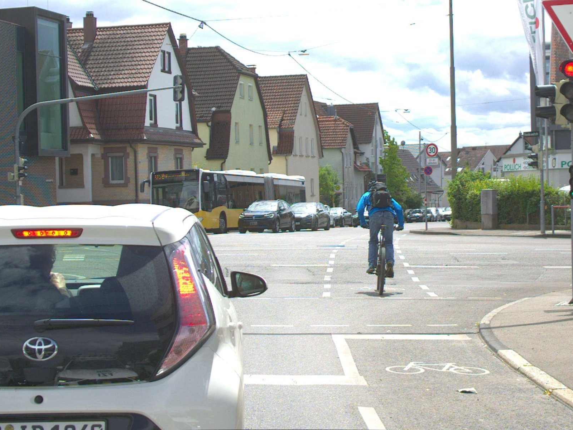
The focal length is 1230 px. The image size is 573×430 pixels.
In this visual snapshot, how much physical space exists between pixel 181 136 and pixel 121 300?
2385 inches

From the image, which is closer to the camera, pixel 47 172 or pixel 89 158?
pixel 47 172

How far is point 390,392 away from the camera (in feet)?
31.6

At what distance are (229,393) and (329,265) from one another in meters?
21.2

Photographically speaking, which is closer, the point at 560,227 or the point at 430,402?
the point at 430,402

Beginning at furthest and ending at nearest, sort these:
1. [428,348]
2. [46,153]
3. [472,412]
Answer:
[46,153] > [428,348] > [472,412]

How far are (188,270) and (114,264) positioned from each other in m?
0.32

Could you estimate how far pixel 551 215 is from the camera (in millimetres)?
46566

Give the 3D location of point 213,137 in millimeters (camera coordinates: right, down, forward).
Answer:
(-4440, -4701, 75191)

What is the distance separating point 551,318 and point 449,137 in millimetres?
38022

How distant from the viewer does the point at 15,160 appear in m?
49.6

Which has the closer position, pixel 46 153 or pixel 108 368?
pixel 108 368

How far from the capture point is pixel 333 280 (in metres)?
22.2

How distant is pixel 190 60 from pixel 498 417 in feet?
196

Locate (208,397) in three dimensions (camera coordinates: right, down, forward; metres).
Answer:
(-0.31, 0.72, 4.84)

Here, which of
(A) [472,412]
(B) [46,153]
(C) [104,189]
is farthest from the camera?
(C) [104,189]

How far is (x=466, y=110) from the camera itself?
2269 inches

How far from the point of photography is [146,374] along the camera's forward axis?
483cm

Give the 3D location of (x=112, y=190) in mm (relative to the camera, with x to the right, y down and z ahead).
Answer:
(-8880, -1270, 62592)

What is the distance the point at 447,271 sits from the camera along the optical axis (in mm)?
25509

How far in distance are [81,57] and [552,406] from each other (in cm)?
5707

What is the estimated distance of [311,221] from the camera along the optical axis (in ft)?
192

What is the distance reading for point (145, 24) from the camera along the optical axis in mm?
65788
